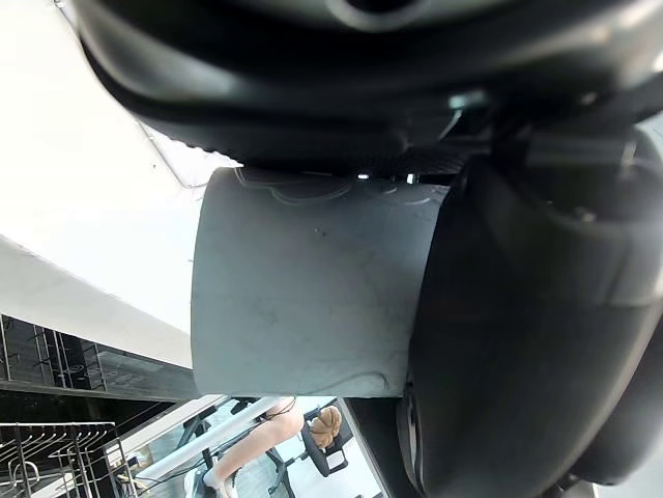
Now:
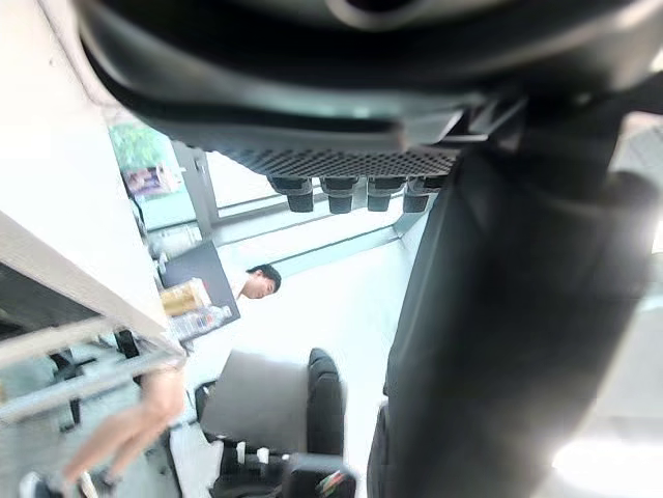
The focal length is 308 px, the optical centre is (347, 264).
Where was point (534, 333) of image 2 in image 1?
on the gripper
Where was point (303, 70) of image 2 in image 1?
on the gripper
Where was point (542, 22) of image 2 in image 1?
on the gripper
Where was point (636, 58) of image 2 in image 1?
on the gripper
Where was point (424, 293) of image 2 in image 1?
moved
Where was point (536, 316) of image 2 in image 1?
on the gripper
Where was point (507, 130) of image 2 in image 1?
on the gripper
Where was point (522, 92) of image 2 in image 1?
on the gripper
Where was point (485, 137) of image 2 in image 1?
on the gripper
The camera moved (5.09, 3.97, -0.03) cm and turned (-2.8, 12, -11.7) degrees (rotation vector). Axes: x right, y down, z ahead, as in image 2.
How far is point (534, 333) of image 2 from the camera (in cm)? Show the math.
In image 1: it moves with the camera, so can't triangulate
Estimated depth: about 5.1 cm
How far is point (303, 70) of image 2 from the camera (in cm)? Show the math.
In image 1: it moves with the camera, so can't triangulate
Estimated depth: about 4.5 cm
